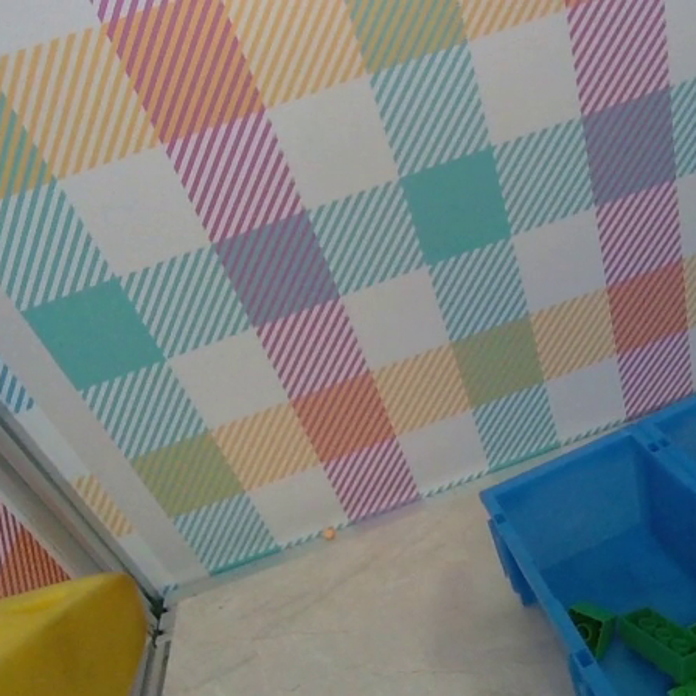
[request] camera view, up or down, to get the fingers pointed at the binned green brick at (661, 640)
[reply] down
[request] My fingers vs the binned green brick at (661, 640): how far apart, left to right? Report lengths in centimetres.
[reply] right: 16.1
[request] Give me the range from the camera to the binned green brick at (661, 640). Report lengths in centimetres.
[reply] 44.3
